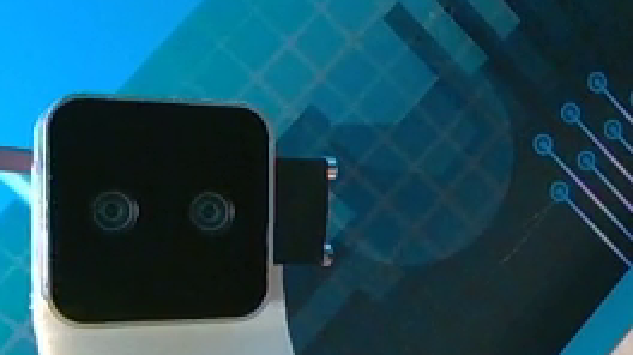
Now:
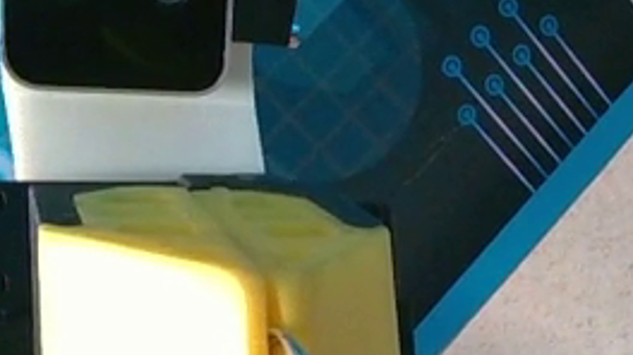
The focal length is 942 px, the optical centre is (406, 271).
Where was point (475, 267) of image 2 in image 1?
[574, 344]
